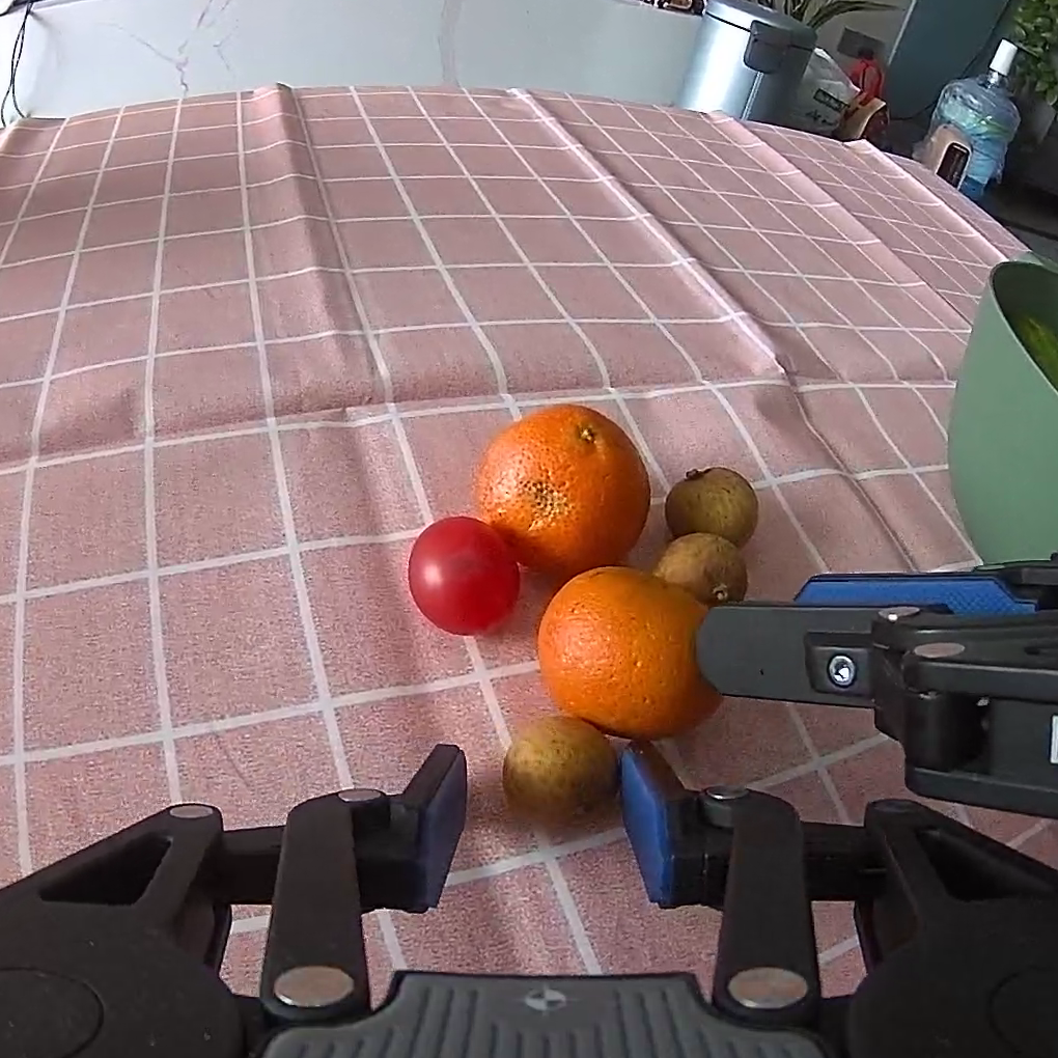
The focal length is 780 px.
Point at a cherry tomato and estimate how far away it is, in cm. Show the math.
Position in the image: (462, 571)
Edges: (420, 534), (503, 617)
Span in pixels = √((503 - 420)² + (617 - 534)²) = 117 px
Actual span ≈ 2.8 cm
Distance from the camera = focal length × actual span / span in pixels = 780 × 2.8 / 117 = 18.7 cm
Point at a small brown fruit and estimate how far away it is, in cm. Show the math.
Position in the image: (715, 500)
Edges: (667, 498), (758, 511)
Span in pixels = √((758 - 667)² + (511 - 498)²) = 92 px
Actual span ≈ 2.6 cm
Distance from the camera = focal length × actual span / span in pixels = 780 × 2.6 / 92 = 22.0 cm
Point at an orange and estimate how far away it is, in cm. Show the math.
Position in the image: (559, 481)
Edges: (494, 528), (639, 456)
Span in pixels = √((639 - 494)² + (528 - 456)²) = 162 px
Actual span ≈ 4.1 cm
Distance from the camera = focal length × actual span / span in pixels = 780 × 4.1 / 162 = 19.7 cm
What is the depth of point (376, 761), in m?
0.168
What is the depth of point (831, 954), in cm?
15.8
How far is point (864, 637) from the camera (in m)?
0.115
